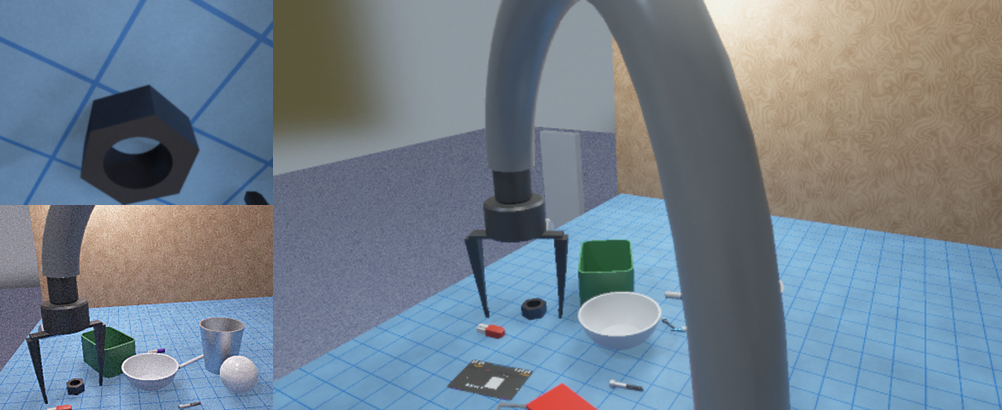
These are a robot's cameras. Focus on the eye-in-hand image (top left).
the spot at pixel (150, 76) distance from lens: 10.5 centimetres
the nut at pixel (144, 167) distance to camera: 11.4 centimetres
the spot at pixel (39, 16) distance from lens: 9.3 centimetres
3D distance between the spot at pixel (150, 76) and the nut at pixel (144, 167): 3.1 centimetres
